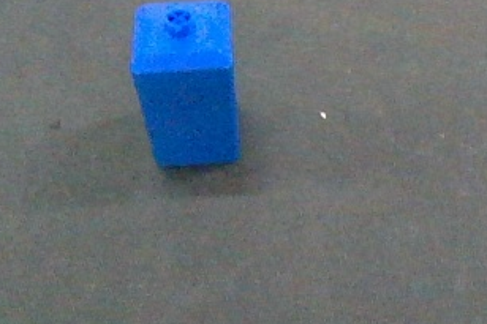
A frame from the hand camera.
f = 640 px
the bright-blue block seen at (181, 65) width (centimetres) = 4.5
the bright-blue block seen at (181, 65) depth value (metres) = 0.292
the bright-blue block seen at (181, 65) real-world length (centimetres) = 8.4
